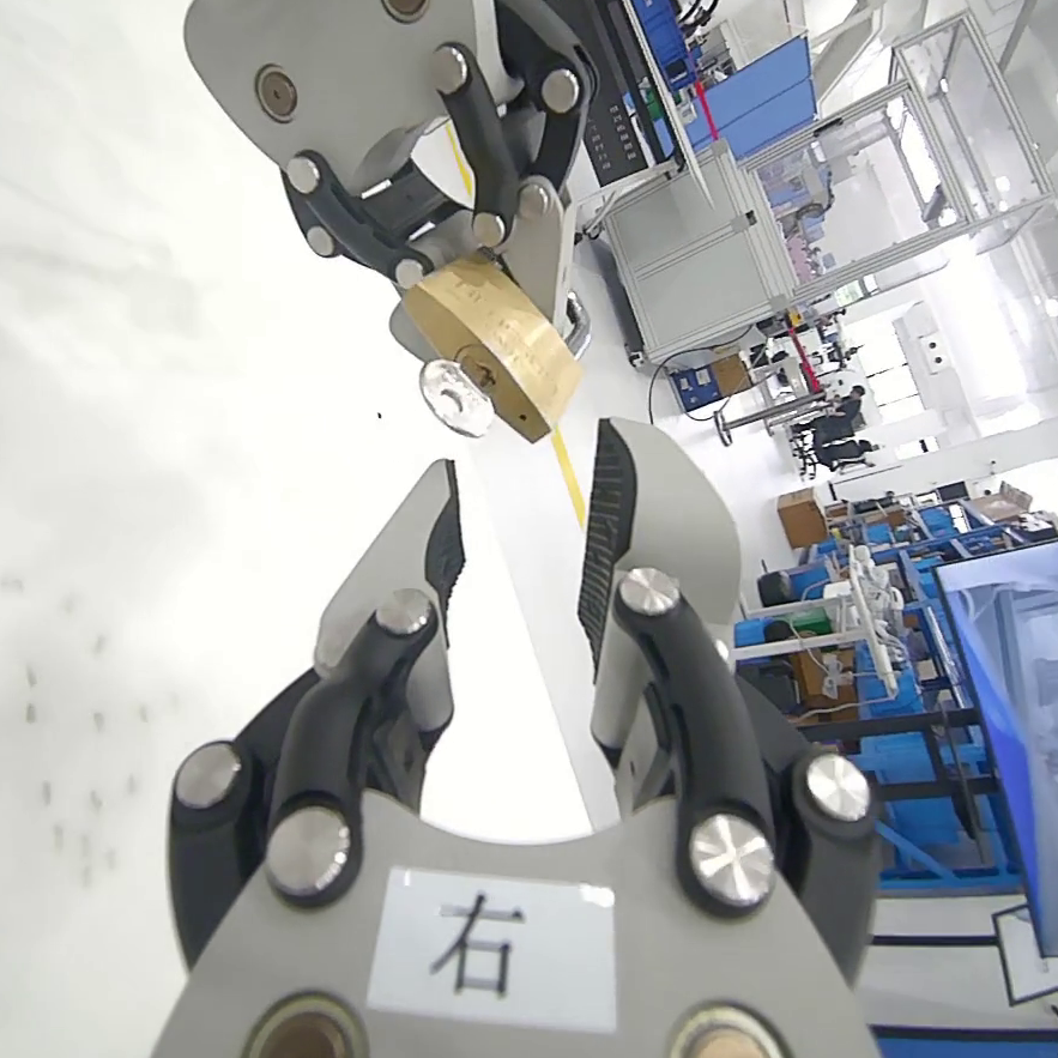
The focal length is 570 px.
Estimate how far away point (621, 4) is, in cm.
254.9
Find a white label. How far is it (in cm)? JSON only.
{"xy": [467, 947], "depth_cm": 5.3}
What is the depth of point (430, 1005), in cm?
5.0
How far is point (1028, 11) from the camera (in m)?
4.694
